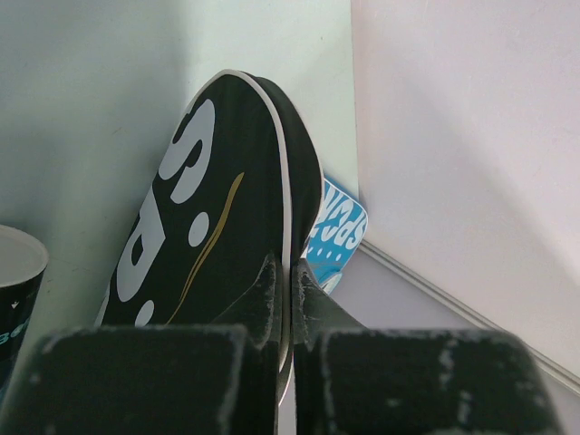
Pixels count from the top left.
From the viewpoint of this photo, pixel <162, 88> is 10.6 in away.
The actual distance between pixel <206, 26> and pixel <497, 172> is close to 15.9 in.
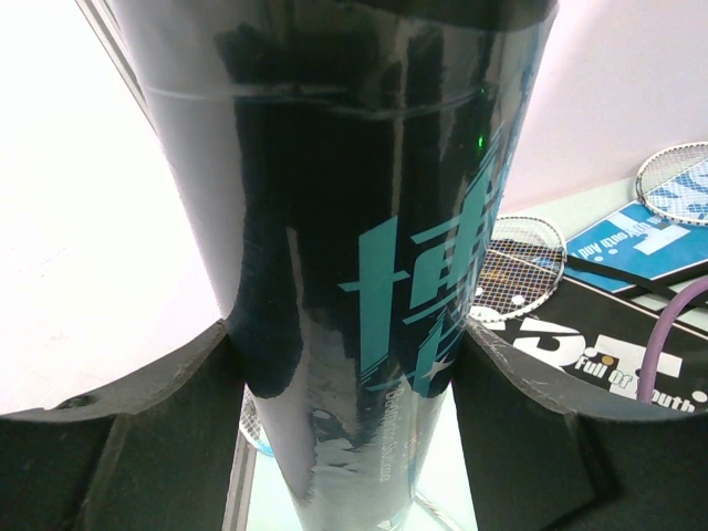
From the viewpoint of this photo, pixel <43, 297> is 15.8 in away.
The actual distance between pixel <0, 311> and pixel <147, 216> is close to 10.3 in.
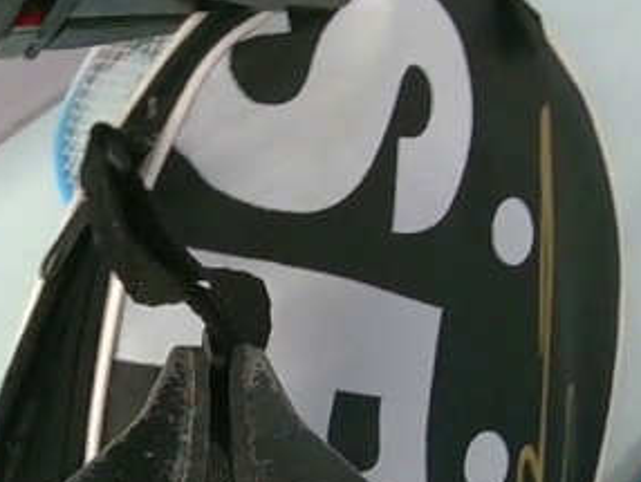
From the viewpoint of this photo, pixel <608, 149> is 16.5 in away.
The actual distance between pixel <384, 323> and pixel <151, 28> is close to 3.9 in.
